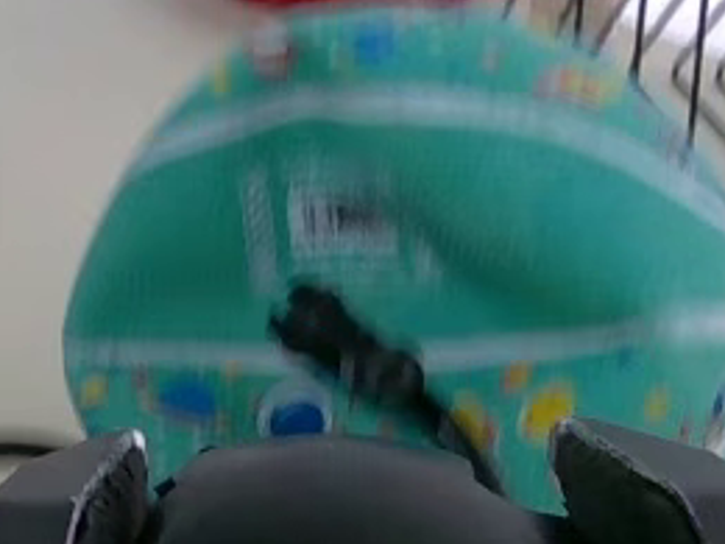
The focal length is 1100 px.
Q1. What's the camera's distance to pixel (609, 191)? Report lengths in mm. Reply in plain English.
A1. Pixel (609, 191) has a depth from the camera of 232 mm.

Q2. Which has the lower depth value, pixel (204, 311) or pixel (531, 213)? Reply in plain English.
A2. Between pixel (204, 311) and pixel (531, 213), the one that comes first in depth is pixel (531, 213).

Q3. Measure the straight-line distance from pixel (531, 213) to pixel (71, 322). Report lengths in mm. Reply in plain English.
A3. Pixel (531, 213) and pixel (71, 322) sit about 125 mm from each other.

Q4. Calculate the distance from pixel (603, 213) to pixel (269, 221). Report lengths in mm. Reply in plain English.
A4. The actual distance between pixel (603, 213) and pixel (269, 221) is close to 79 mm.

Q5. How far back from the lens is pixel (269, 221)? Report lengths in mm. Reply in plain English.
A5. Relative to the camera, pixel (269, 221) sits at a depth of 267 mm.

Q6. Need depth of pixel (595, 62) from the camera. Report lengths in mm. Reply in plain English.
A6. The distance between the camera and pixel (595, 62) comes out to 256 mm.

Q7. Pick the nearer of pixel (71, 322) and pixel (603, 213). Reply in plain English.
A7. Pixel (71, 322) and pixel (603, 213) differ in depth, and the closer of them is pixel (603, 213).

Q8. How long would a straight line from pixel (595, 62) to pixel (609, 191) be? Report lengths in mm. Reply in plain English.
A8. Straight-line distance, pixel (595, 62) to pixel (609, 191): 38 mm.

